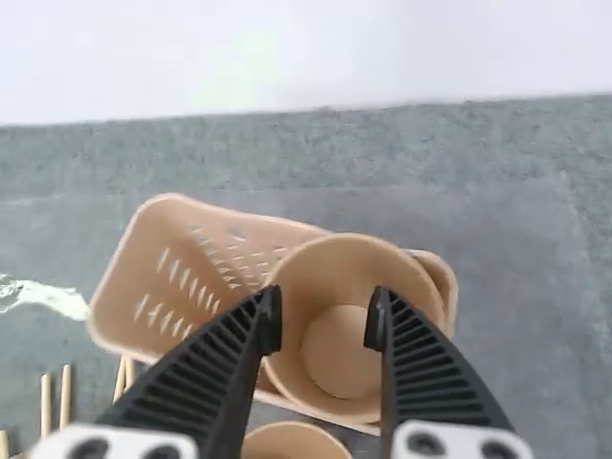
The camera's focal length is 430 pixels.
Q: What's the distance to the paper cup at (335, 363) from the camera position in centimetres? Roughly is fine. Don't use digits.
A: nineteen centimetres
Q: closer one? the basket at (173, 277) / point (429, 339)
A: point (429, 339)
Q: Camera distance of point (185, 368) in centimetres? Roughly is fine. Don't use digits.
A: nine centimetres
Q: Please report the distance between the lens and point (39, 405). Report lengths in centimetres. Roughly is fine. Don't use digits.
A: thirty-two centimetres
Q: How much distance separates the camera from point (384, 186) in centimetres? Roughly is fine. Don't use digits.
A: thirty-nine centimetres
Q: What's the distance to point (6, 166) from the camera position in centimetres? Roughly is fine. Don't use digits.
A: forty-three centimetres
